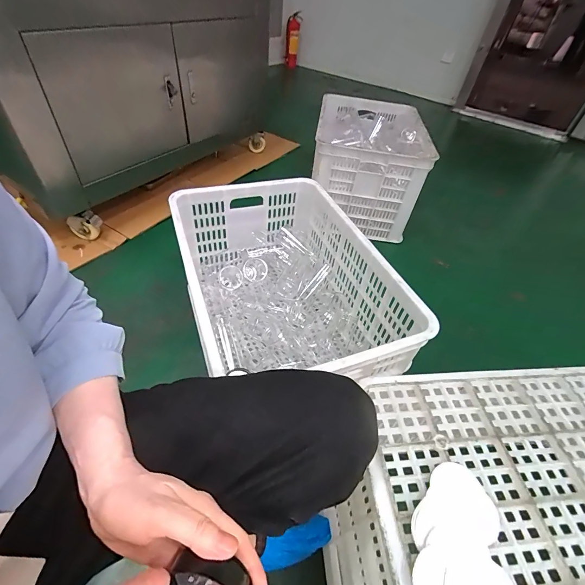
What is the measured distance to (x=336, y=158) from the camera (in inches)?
41.22

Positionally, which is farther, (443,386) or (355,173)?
(355,173)

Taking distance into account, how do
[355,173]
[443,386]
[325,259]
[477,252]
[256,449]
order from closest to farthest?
[256,449]
[443,386]
[325,259]
[355,173]
[477,252]

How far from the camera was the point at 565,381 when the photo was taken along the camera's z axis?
48.1cm

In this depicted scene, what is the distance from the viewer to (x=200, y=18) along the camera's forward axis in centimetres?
97.1

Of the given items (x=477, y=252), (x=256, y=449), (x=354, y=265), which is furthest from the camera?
(x=477, y=252)

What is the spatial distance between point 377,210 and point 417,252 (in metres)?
0.422

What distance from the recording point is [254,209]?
0.920 meters

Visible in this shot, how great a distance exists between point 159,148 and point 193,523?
4.046 feet

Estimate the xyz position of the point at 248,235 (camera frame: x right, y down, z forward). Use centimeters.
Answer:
(-13.3, -17.2, 95.6)

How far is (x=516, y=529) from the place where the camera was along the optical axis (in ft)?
1.150

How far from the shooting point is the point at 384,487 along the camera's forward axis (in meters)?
0.369

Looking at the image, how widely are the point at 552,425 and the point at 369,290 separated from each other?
416 mm

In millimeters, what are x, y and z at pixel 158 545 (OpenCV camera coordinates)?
(-113, 214, 269)

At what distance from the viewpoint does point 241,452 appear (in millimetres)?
309

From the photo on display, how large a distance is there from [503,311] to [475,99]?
5.453 ft

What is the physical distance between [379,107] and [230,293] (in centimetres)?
101.3

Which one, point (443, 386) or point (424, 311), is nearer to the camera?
point (443, 386)

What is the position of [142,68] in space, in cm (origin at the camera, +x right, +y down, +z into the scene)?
(-47.5, -71.1, 100.9)

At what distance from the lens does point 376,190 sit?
3.658 ft

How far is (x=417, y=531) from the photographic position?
1.109ft

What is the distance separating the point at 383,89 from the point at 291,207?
199.0cm

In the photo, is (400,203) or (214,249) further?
(400,203)
